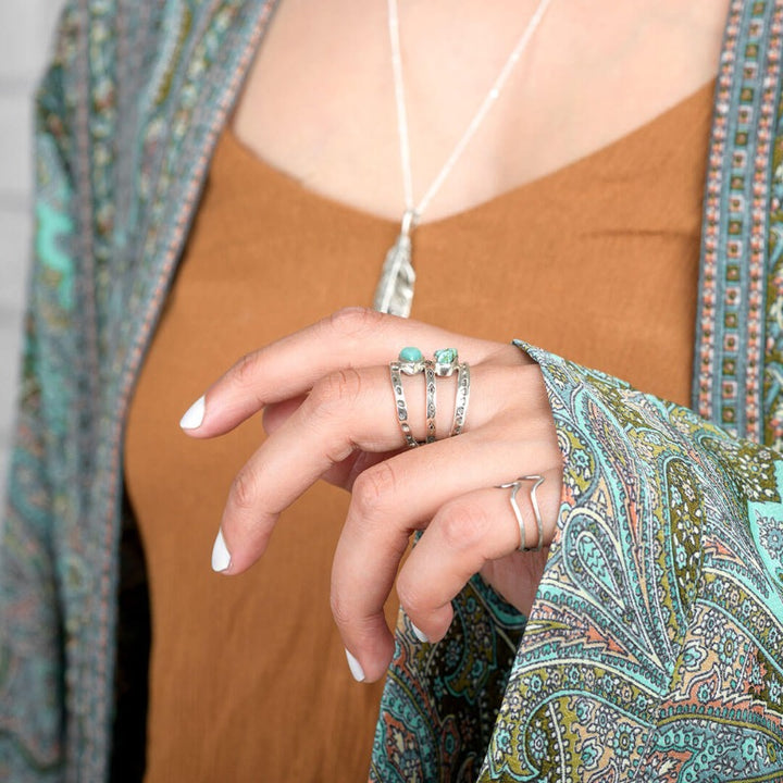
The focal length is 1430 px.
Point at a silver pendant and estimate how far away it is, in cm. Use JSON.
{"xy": [397, 274], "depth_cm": 42.3}
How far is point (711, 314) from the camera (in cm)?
38.7
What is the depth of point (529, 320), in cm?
40.7
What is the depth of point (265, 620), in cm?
43.1
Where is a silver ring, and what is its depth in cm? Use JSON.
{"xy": [401, 404], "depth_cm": 30.4}
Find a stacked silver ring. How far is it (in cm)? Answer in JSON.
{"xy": [431, 375], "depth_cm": 30.7}
